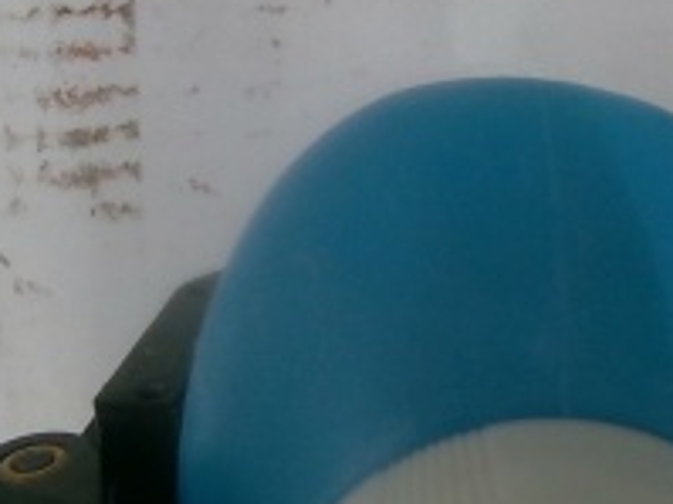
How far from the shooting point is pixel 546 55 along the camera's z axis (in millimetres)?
202

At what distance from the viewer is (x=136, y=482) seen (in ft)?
0.261

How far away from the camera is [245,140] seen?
0.693 ft

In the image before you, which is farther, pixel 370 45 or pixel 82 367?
pixel 82 367

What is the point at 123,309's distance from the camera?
0.729ft

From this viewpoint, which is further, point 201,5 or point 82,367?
point 82,367

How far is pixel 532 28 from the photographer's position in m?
0.201

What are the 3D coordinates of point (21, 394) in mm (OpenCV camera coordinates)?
(-96, 44, 229)

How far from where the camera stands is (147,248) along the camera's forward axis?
0.717ft

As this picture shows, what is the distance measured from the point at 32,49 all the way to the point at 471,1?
123mm

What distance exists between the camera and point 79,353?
0.740 ft

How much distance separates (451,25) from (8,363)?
165 mm

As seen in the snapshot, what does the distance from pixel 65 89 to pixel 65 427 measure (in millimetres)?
102

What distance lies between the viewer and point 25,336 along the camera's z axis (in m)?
0.226

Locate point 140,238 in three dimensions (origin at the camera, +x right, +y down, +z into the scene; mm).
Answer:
(-57, -4, 218)

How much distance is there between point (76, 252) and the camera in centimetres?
22.0

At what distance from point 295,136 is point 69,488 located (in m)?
0.152

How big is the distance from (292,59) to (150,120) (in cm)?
4.4

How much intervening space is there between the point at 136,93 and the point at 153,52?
0.48 inches

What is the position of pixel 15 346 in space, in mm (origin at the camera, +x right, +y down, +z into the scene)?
(-97, 29, 227)
